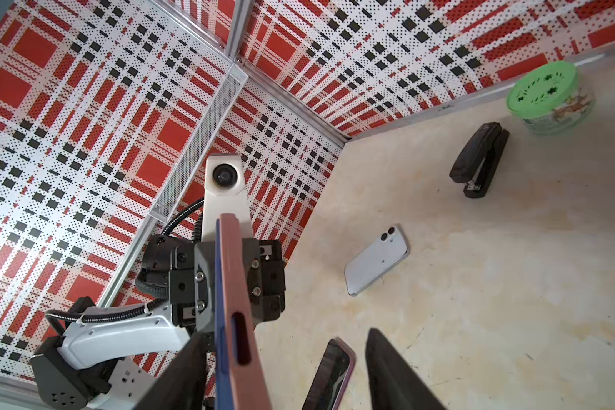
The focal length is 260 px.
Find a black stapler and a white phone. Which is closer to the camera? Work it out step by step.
Black stapler: pixel (474, 169), depth ≈ 36.2 cm
White phone: pixel (386, 251), depth ≈ 47.3 cm
Depths: 36.2 < 47.3
Answer: black stapler
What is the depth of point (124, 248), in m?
0.733
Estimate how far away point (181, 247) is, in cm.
22.5
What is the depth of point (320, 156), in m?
0.922
